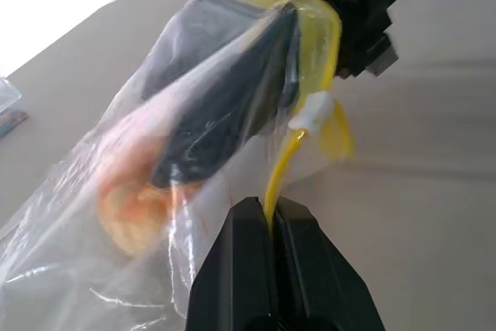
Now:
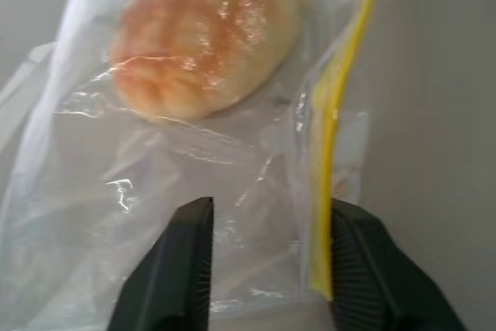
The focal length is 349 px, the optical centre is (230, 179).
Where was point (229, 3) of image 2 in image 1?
hidden
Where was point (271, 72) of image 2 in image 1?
hidden
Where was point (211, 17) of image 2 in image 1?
hidden
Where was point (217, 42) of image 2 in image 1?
hidden
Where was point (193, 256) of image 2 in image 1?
on the gripper
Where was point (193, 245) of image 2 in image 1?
on the gripper
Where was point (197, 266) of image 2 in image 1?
on the gripper
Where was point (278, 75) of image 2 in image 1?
hidden
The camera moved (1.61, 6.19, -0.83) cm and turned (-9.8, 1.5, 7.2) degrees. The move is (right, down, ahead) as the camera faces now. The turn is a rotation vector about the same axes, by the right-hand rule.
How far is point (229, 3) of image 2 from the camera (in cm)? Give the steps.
Match in image 1: hidden, so can't triangulate
Depth by eye ≈ 14.5 cm
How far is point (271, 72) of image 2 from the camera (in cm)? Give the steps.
Match in image 1: hidden, so can't triangulate
Depth by eye ≈ 15.8 cm
